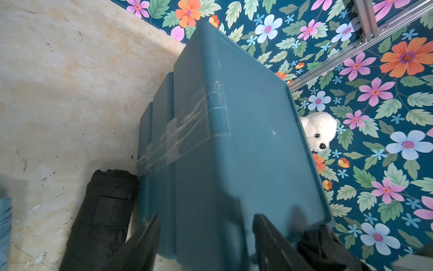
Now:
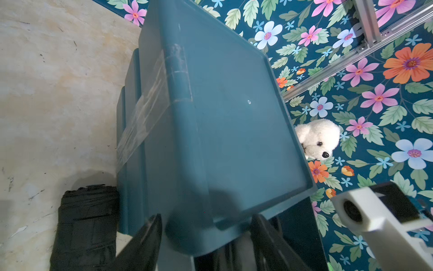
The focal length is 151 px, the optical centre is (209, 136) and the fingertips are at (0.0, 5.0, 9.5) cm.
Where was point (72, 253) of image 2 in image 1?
[92, 226]
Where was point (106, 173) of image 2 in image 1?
[113, 158]
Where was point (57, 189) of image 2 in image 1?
[68, 172]
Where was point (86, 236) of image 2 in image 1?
[107, 213]
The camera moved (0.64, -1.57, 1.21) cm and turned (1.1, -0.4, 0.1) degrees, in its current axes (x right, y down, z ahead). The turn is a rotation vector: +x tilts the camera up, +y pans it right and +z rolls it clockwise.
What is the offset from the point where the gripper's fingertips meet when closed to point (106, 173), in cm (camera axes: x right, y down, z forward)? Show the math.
In image 1: (113, 158)
Lens distortion: small, but non-square pixels can throw off triangulation
Depth by eye ≈ 25.0 cm
Right of the camera ≈ -17.0 cm
Down from the camera ≈ 5.7 cm
From the fingertips = (right, down, depth) - fingertips = (-17.0, 5.7, 25.0) - (0.0, 5.0, 9.5) = (-17.0, 0.7, 15.5) cm
Between the fingers? no
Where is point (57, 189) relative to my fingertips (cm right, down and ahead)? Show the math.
In image 1: (68, 172)
Lens distortion: small
Without the rotation = (68, 172) rotated by (-1.1, 0.4, -0.1) degrees = (69, 175)
Disparity in y = 175 - 189 = -14 px
Pixels from centre = 175 - 136 = 39 px
Depth = (focal length * move down - pixels from centre * move ahead) / disparity = (151 * (-1.57) - 39 * 1.21) / (-14) = (-237.07 - 47.19) / (-14) = -284.26 / (-14) = 20.3 cm
Right of the camera ≈ -20.5 cm
Down from the camera ≈ 6.7 cm
From the fingertips = (right, down, depth) - fingertips = (-20.5, 6.7, 20.3) - (0.0, 5.0, 9.5) = (-20.5, 1.7, 10.8) cm
Between the fingers? no
